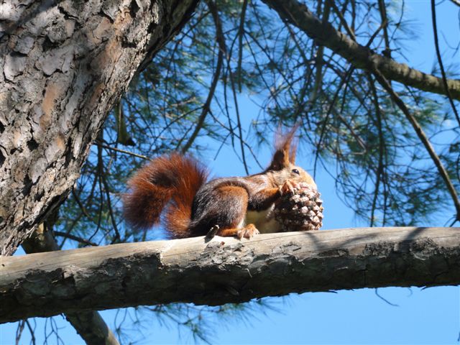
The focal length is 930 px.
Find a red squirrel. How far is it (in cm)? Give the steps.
Pixel: (211, 195)
Endpoints: (125, 205), (315, 184)
Apparent span = sqrt((315 - 125)^2 + (205 - 184)^2) = 191 px
Actual span: about 25.5 cm
Distance = focal length * actual span / apparent span = 930 * 25.5 / 191 = 124.2 cm
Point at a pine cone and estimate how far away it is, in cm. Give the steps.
Pixel: (300, 210)
Endpoints: (276, 220), (322, 200)
Apparent span = sqrt((322 - 276)^2 + (220 - 200)^2) = 50 px
Actual span: about 6.1 cm
Distance = focal length * actual span / apparent span = 930 * 6.1 / 50 = 113.5 cm
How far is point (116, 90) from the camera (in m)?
1.05
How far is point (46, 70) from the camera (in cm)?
98.9
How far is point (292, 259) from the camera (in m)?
0.93
